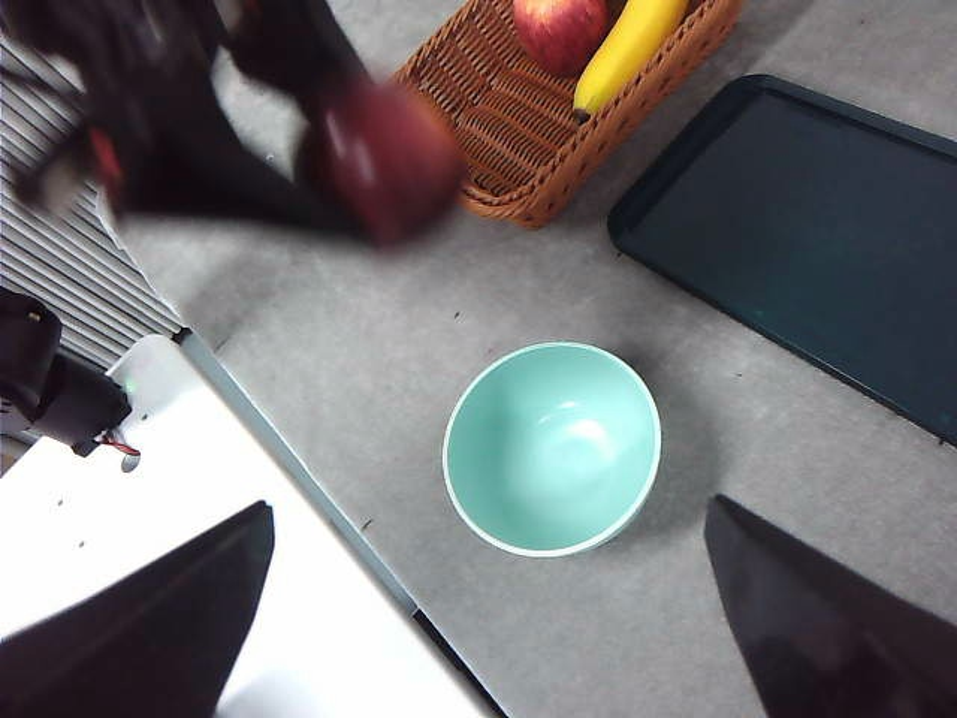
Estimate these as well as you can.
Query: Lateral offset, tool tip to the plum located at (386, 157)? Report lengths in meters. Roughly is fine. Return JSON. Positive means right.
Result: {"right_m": -0.04}
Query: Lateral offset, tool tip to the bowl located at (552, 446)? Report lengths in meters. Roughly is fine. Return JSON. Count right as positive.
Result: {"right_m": 0.04}
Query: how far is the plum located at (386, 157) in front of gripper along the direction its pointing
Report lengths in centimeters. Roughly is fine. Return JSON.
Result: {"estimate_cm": 14}
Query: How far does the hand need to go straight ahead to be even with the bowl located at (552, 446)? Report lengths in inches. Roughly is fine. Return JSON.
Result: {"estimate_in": 10}
